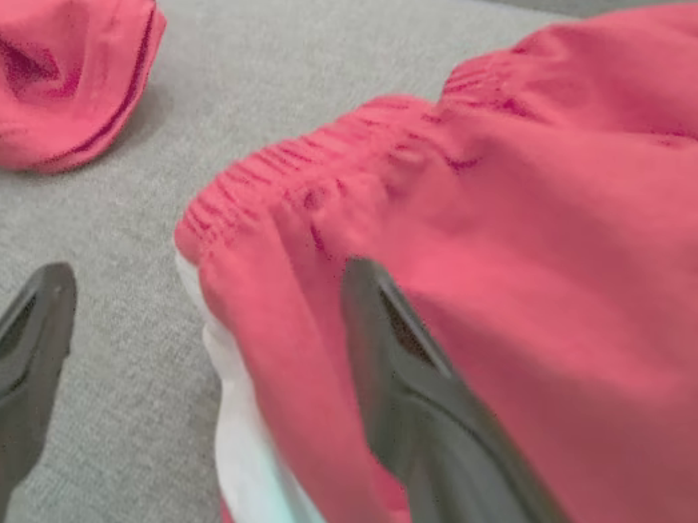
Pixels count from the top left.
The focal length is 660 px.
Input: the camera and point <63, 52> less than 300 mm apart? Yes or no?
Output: yes
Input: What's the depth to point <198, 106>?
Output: 239 mm
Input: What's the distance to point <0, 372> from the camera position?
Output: 75 mm
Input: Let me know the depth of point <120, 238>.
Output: 188 mm
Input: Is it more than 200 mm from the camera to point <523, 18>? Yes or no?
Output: yes
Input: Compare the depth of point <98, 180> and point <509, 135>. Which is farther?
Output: point <98, 180>
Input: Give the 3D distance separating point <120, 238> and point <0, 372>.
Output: 118 mm
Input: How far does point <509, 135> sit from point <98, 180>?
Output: 130 mm
